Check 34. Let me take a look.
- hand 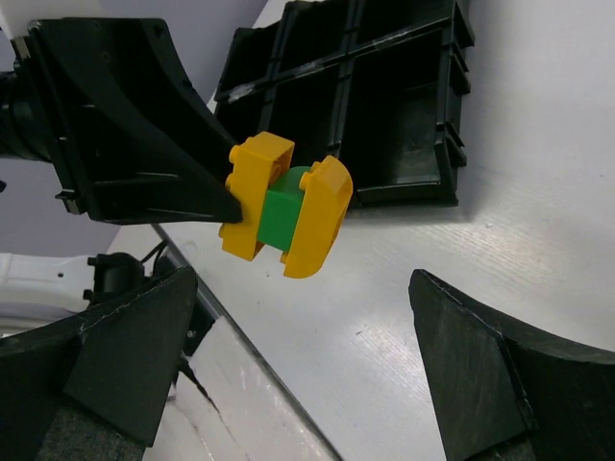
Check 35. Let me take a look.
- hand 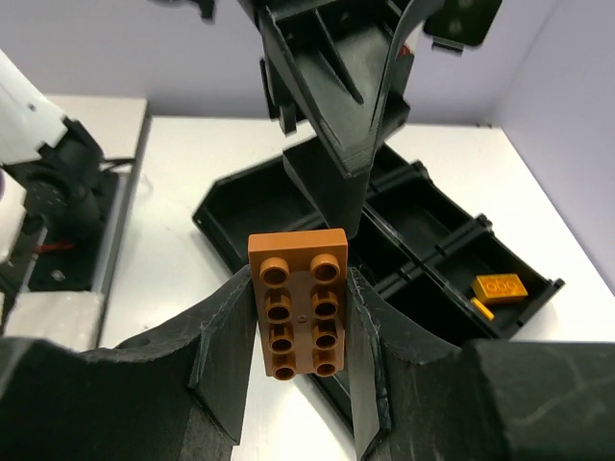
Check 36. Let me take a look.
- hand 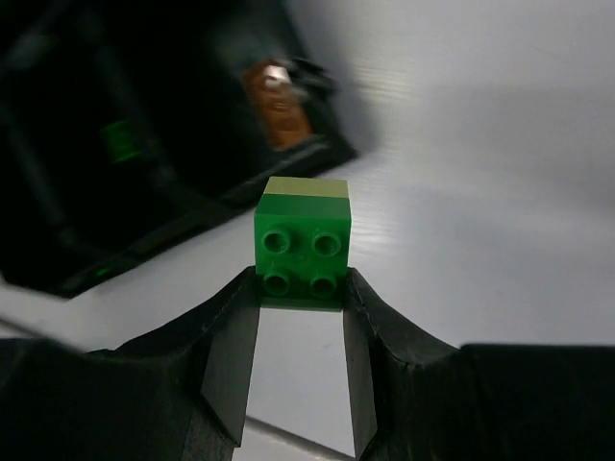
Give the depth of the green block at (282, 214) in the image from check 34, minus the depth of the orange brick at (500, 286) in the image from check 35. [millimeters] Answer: -324 millimeters
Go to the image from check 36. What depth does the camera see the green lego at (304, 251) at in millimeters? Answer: 129 millimeters
